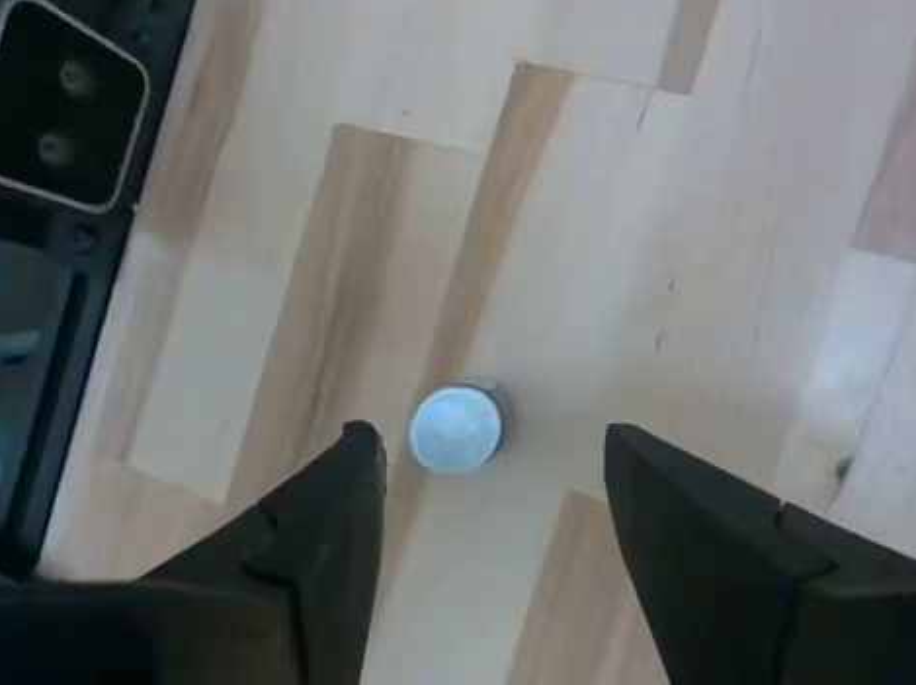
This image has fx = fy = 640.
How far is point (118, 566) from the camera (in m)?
0.185
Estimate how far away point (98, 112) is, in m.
0.163
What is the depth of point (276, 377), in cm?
17.5
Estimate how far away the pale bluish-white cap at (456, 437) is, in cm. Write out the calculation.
Real size ~ 1.7 cm
Endpoints: (456, 387), (456, 473)
Apparent size = 473 - 387 = 86 px
Depth = focal length * real size / apparent size = 640 * 1.7 / 86 = 12.7 cm
